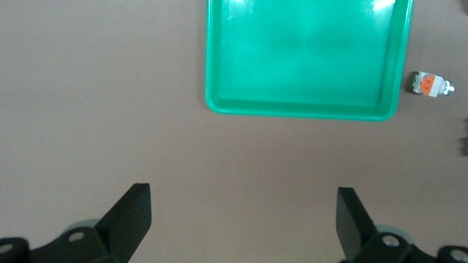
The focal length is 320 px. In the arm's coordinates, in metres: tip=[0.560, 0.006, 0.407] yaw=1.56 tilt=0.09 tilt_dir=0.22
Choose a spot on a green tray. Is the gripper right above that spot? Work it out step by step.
Green tray: at (306, 42)
Spot straight below the gripper: (253, 80)
Offset right in the image ~ 0.094 m
Offset up in the image ~ 0.067 m
Image right, in the arm's axes = (cos(yaw), sin(yaw)) = (cos(1.56), sin(1.56)) = (0.011, 1.000)
Image up, in the arm's axes = (-sin(yaw), cos(yaw)) = (-1.000, 0.011)
Move = offset right * image right + offset up * image up = 0.094 * (0.011, 1.000) + 0.067 * (-1.000, 0.011) = (-0.066, 0.095) m
New position = tip + move = (0.560, 0.006) + (-0.066, 0.095) = (0.494, 0.101) m
Distance to move = sqrt((-0.066)**2 + 0.095**2) = 0.116 m
Lined up (within 0.02 m)? 0.116 >= 0.02, so no
